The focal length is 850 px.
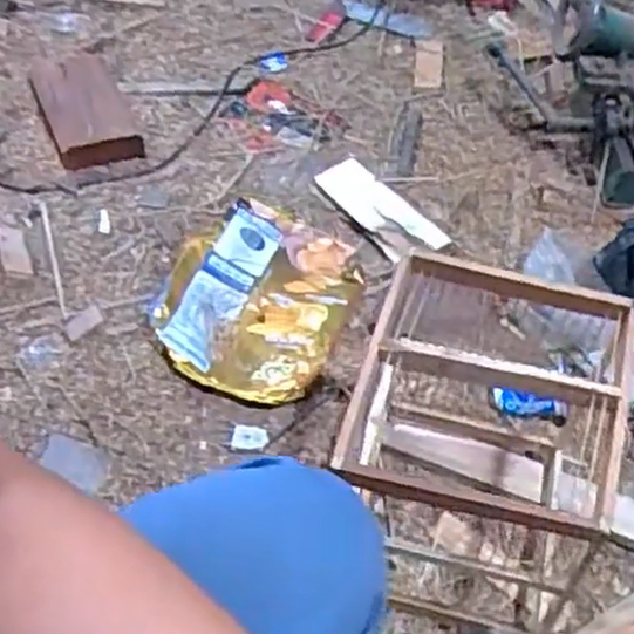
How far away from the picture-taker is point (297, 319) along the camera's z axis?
3.595 ft

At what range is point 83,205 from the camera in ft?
3.90

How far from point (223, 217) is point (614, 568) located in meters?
0.67

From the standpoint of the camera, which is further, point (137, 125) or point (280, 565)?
point (137, 125)

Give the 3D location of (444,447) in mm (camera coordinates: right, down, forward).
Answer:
(152, 154, 994)

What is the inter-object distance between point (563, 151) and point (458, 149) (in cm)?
16.3

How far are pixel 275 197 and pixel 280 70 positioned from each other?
275mm

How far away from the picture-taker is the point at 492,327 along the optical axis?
1076mm

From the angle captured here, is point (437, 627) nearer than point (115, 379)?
Yes

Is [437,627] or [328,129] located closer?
[437,627]

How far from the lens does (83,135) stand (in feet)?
4.12

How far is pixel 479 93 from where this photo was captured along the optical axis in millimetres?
1397

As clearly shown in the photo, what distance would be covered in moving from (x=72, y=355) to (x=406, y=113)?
66.5 centimetres

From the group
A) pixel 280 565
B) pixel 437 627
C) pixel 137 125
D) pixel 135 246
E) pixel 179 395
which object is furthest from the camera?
pixel 137 125

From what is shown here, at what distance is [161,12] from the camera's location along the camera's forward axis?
4.734 ft

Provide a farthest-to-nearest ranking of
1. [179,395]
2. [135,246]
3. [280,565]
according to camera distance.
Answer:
[135,246], [179,395], [280,565]

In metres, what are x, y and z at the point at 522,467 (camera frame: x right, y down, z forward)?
(0.243, 0.177, 0.981)

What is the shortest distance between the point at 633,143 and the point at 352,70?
0.49 metres

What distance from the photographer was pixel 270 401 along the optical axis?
1028mm

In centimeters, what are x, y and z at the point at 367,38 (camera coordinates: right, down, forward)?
(8.9, -48.4, 146.0)

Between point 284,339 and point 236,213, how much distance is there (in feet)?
0.65

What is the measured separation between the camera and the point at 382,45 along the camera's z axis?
1446mm

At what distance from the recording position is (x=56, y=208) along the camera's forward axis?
46.39 inches
